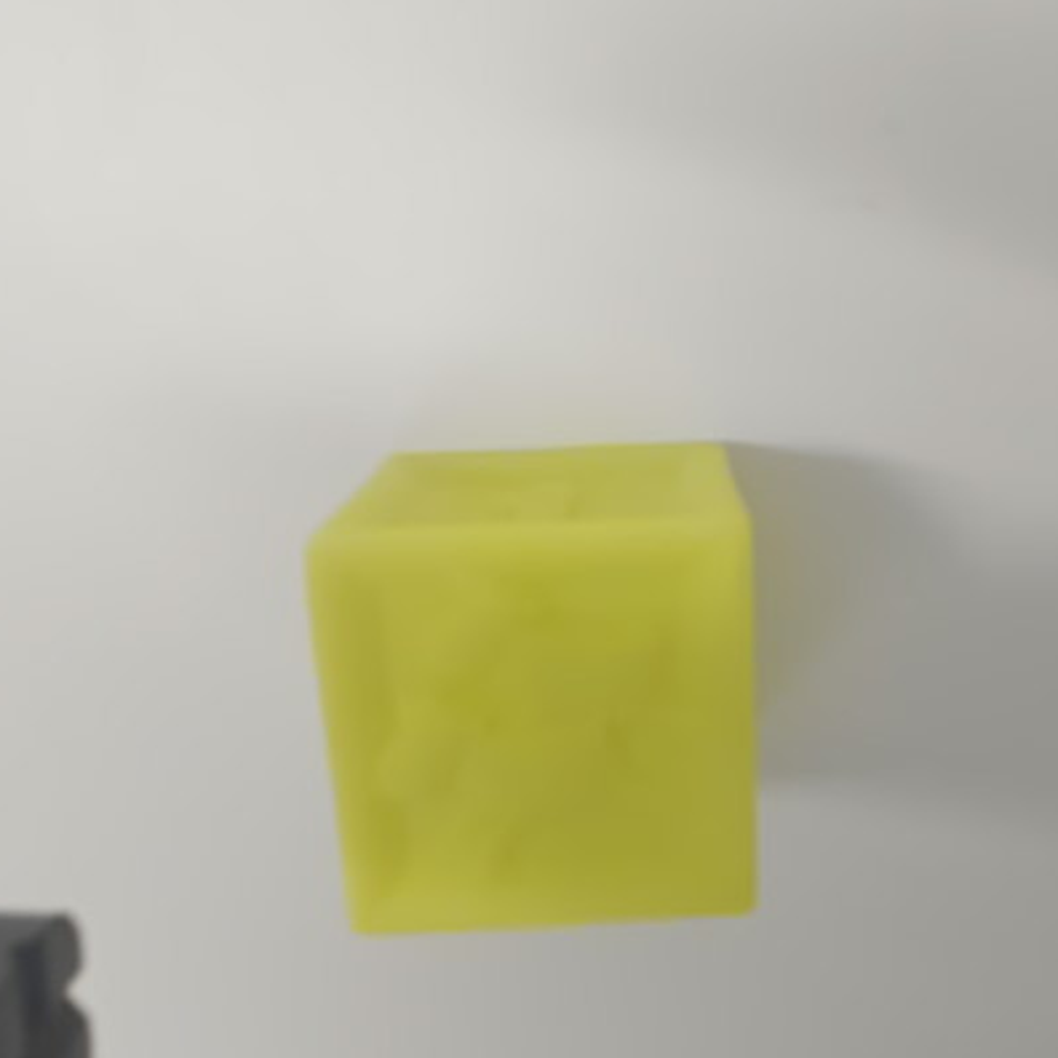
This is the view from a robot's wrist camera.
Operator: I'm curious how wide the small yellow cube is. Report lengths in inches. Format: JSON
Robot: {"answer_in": 2.1}
